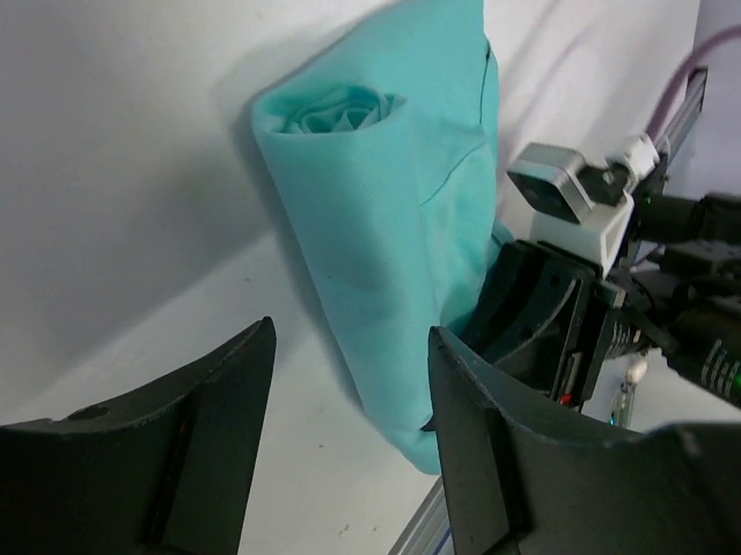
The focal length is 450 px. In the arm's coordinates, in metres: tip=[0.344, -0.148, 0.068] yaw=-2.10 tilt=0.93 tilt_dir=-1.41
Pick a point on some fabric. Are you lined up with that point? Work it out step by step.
Fabric: at (376, 139)
Going straight down, the gripper lands at: (252, 287)
Error right in the image ≈ 0.024 m
Error up in the image ≈ 0.060 m
Image right, in the arm's axes = (cos(yaw), sin(yaw)) = (cos(-2.10), sin(-2.10)) = (-0.505, -0.863)
Image up, in the arm's axes = (-sin(yaw), cos(yaw)) = (0.863, -0.505)
Move = error right × image right + error up × image up = 0.024 × (-0.505, -0.863) + 0.060 × (0.863, -0.505) = (0.040, -0.051) m
New position = tip + move = (0.344, -0.148) + (0.040, -0.051) = (0.384, -0.199) m
Distance to move = √(0.040² + (-0.051)²) = 0.065 m
Lined up (within 0.02 m)? 0.065 ≥ 0.02, so no
